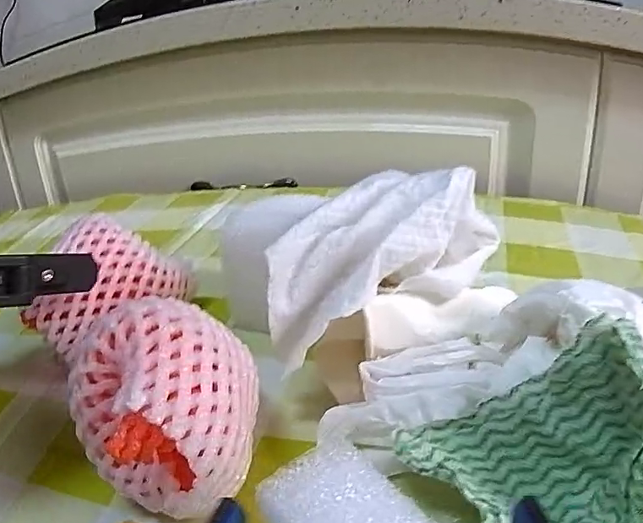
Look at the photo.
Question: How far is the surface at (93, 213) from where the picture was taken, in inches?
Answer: Approximately 22 in

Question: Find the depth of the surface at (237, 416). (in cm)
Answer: Approximately 17 cm

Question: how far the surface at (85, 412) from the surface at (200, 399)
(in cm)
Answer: Approximately 6 cm

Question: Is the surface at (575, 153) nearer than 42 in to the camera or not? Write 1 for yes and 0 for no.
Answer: 1

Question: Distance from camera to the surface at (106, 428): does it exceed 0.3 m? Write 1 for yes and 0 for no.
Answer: 0

